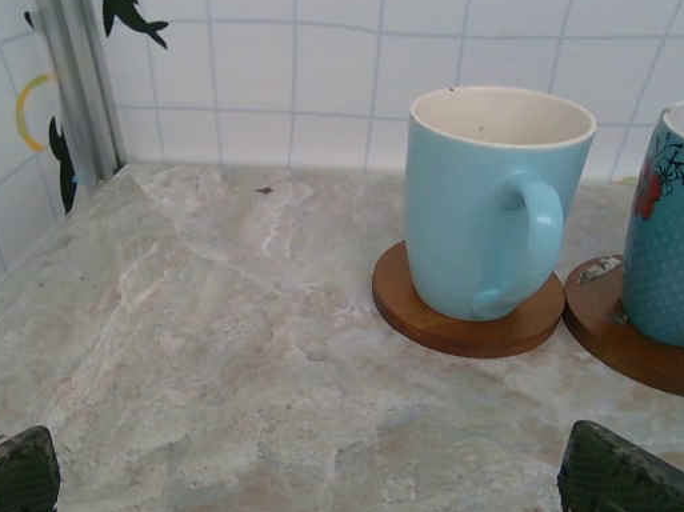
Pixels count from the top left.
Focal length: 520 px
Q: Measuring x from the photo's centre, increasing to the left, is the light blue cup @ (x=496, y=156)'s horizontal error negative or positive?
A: negative
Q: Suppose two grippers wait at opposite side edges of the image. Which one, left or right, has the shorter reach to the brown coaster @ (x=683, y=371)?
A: right
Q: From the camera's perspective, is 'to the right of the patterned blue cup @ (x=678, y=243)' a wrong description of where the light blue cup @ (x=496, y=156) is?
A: yes
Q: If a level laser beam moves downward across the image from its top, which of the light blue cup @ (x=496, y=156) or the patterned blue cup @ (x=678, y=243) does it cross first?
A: the light blue cup
